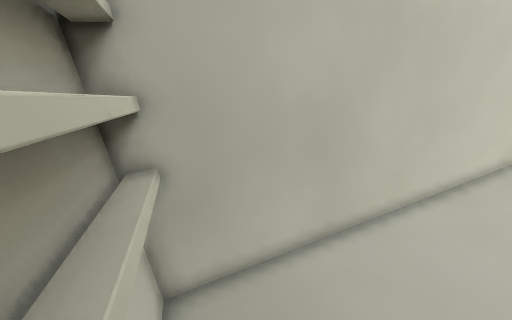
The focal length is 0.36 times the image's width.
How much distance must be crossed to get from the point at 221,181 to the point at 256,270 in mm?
198

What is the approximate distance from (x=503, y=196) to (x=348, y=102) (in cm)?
54.0

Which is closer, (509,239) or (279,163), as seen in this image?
(279,163)

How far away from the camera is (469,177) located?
586 mm

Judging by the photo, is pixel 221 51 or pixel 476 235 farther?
pixel 476 235

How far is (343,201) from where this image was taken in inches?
16.72

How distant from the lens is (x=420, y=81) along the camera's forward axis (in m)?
0.402

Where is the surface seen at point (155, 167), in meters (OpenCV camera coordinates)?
(-0.140, 0.010, 0.272)

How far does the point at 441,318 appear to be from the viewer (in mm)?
273

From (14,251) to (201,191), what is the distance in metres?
0.205

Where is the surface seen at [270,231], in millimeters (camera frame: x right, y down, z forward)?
(28, 138, 377)

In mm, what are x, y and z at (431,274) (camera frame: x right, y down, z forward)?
(300, 196, 334)

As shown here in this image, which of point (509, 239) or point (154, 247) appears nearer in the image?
point (154, 247)

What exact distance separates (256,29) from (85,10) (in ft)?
0.608

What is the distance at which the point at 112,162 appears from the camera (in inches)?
9.94

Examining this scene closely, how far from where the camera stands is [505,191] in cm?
52.8

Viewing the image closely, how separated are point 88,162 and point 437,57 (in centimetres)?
61.6

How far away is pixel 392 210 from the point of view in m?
0.497

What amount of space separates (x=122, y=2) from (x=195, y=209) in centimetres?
27.4

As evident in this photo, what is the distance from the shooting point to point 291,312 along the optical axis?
0.300 meters

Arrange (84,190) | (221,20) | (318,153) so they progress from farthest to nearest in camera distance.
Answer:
(318,153) > (221,20) > (84,190)

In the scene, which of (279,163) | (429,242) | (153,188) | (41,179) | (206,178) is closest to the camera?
(41,179)

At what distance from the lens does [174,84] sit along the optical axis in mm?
252
